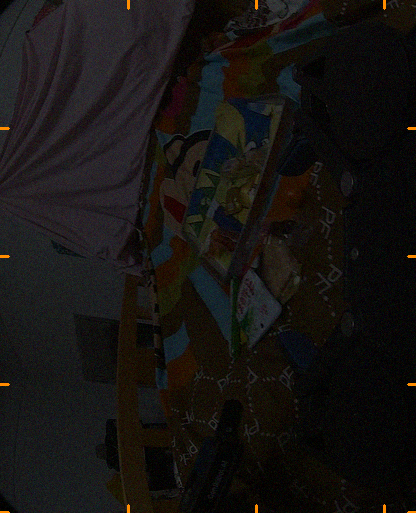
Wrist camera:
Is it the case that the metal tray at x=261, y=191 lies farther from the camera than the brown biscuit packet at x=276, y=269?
yes
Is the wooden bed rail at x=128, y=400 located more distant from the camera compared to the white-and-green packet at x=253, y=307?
yes
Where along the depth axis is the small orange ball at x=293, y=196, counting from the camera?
296 millimetres
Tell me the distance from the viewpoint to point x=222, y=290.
444 millimetres
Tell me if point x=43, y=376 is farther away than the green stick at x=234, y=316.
yes
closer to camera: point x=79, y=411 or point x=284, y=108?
point x=284, y=108
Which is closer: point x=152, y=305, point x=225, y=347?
point x=225, y=347
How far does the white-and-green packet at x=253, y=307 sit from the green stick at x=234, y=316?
79 millimetres
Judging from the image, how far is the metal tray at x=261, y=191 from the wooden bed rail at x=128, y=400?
548 millimetres
